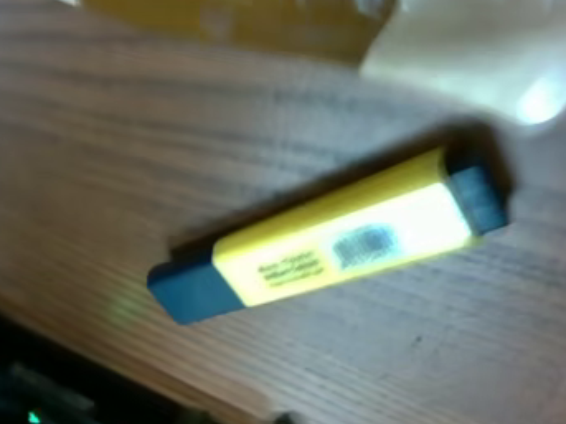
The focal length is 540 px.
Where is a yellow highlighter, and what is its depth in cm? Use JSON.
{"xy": [419, 210], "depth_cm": 13.3}
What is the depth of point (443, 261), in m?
0.155
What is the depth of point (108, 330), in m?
0.248
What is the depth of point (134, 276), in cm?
21.6
